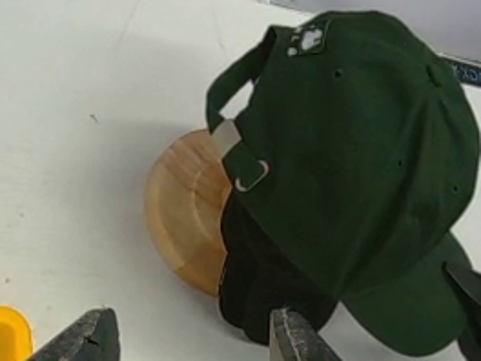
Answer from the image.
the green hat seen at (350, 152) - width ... 16.4 cm
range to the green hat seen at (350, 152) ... 44.6 cm
